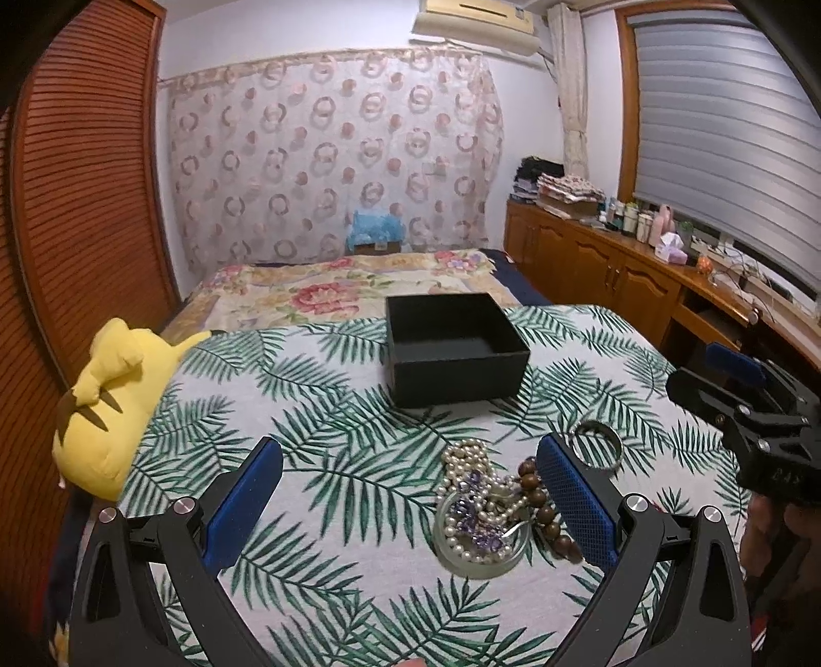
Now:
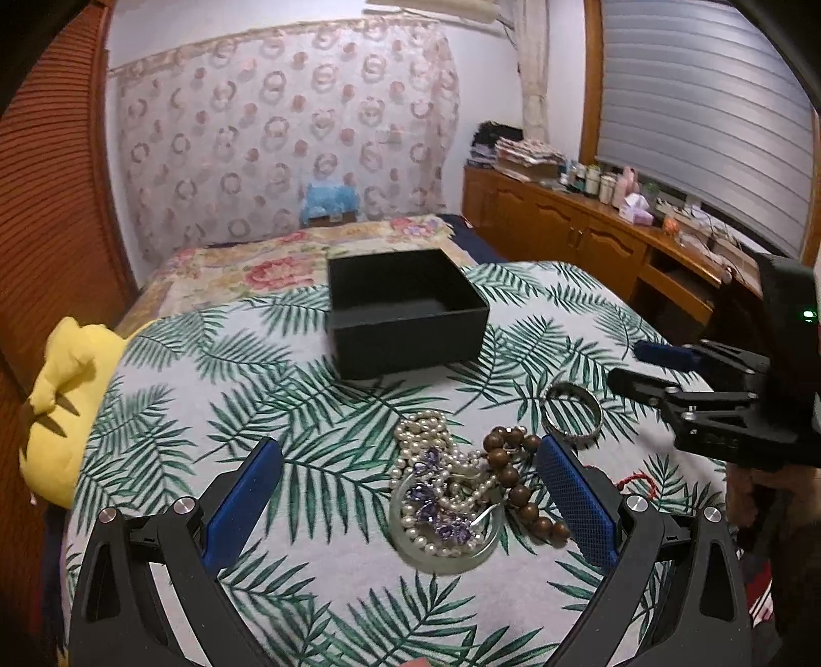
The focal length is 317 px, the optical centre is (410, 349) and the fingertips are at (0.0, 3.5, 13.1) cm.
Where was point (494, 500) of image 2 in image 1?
[523, 518]
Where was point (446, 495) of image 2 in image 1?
[484, 510]
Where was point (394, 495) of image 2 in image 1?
[439, 509]
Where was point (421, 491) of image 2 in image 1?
[463, 505]
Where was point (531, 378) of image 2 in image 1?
[563, 415]
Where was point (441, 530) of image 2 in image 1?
[477, 539]
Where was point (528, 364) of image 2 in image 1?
[560, 403]
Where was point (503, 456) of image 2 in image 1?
[533, 480]
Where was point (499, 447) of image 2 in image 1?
[531, 472]
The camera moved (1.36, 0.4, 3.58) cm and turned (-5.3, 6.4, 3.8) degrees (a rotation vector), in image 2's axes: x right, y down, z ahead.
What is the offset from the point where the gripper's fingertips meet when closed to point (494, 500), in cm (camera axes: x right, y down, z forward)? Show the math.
In image 1: (523, 518)
Lens distortion: too large to triangulate
Depth by eye ≈ 17.7 cm
Right of the camera ≈ 5.2 cm
Down from the camera ≈ 9.5 cm
Offset = (right, down, depth) − fingertips = (5.2, 9.5, 17.7) − (0.0, 3.5, 13.1) = (5.2, 6.0, 4.6) cm
Would closing now pinch that exact spot? no
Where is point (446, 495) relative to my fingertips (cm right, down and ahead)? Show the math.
In image 1: (484, 510)
Lens distortion: too large to triangulate
Depth by eye ≈ 16.6 cm
Right of the camera ≈ 2.0 cm
Down from the camera ≈ 8.4 cm
Offset = (right, down, depth) − fingertips = (2.0, 8.4, 16.6) − (0.0, 3.5, 13.1) = (2.0, 4.9, 3.5) cm
Would closing now pinch that exact spot? no
